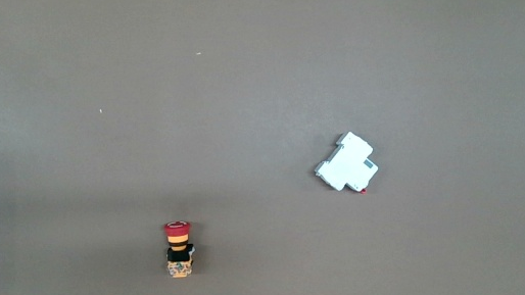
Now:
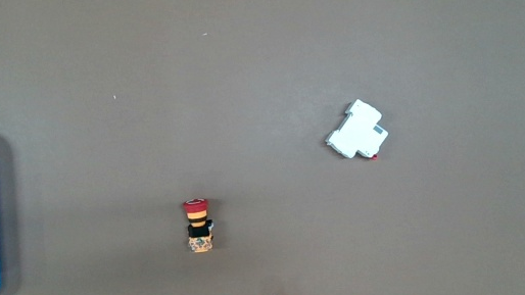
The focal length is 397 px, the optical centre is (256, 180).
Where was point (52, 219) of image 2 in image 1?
[25, 233]
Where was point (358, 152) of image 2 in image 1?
[346, 185]
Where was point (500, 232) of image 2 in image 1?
[484, 273]
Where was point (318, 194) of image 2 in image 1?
[303, 224]
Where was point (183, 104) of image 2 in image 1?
[171, 123]
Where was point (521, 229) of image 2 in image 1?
[504, 271]
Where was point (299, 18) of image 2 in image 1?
[296, 45]
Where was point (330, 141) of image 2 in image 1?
[319, 171]
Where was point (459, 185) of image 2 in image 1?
[445, 224]
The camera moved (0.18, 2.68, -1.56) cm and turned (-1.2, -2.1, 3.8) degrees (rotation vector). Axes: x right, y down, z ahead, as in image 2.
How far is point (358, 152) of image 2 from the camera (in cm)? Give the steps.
Match in image 1: (346, 185)
Lens distortion: small
Without the rotation = (346, 185) rotated by (1.2, 2.1, -3.8) degrees = (361, 170)
Disparity in y = 170 - 152 = 18 px
Pixels from centre = 170 - 180 = -10 px
Depth = (focal length × move down - pixels from centre × move ahead) / disparity = (397 × 2.68 - (-10) × (-1.56)) / 18 = (1063.96 - 15.6) / 18 = 1048.36 / 18 = 58.2 cm
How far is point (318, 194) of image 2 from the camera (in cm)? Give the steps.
Match in image 1: (303, 224)
Lens distortion: small
Without the rotation = (303, 224) rotated by (1.2, 2.1, -3.8) degrees = (320, 212)
Disparity in y = 212 - 194 = 18 px
Pixels from centre = 212 - 180 = 32 px
Depth = (focal length × move down - pixels from centre × move ahead) / disparity = (397 × 2.68 - 32 × (-1.56)) / 18 = (1063.96 - (-49.92)) / 18 = 1113.88 / 18 = 61.9 cm
